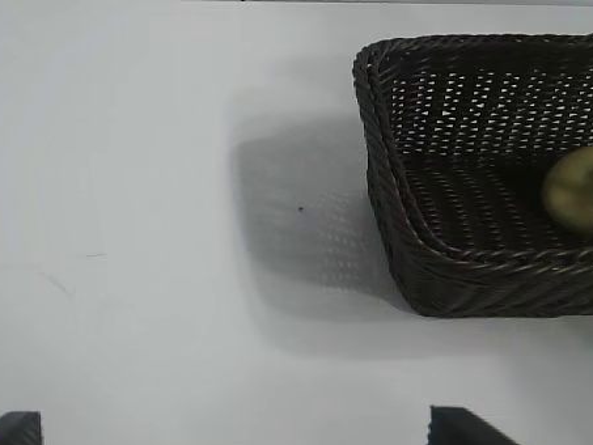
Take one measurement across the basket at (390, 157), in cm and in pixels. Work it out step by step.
True size ≈ 18.5 cm
Opposite edges: (501, 34), (505, 315)
Apparent size = √((505 - 501)² + (315 - 34)²) = 281 px
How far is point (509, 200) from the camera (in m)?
0.487
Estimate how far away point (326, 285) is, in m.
0.450
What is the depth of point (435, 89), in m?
0.464
